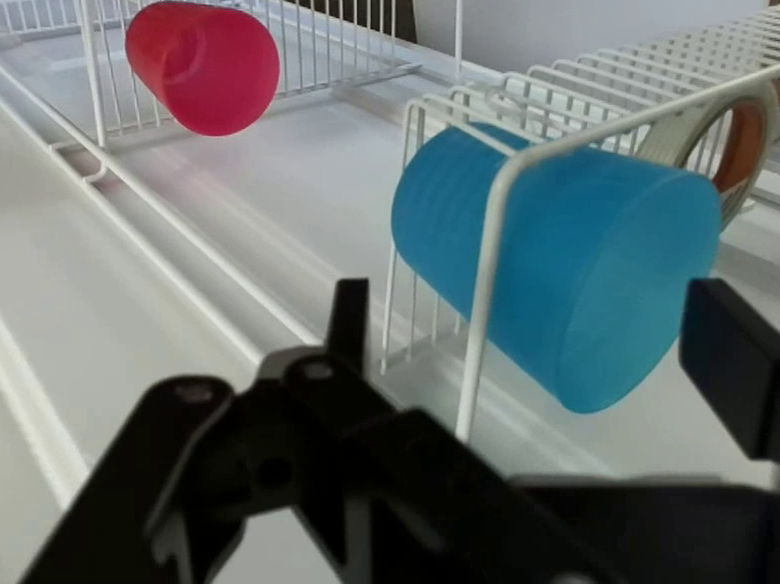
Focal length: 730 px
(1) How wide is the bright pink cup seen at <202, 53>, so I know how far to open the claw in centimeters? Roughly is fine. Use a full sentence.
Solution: The width across the bright pink cup seen at <202, 53> works out to 9 cm.
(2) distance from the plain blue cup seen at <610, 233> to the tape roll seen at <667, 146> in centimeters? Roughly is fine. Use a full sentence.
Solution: The plain blue cup seen at <610, 233> and the tape roll seen at <667, 146> sit about 14 cm from each other.
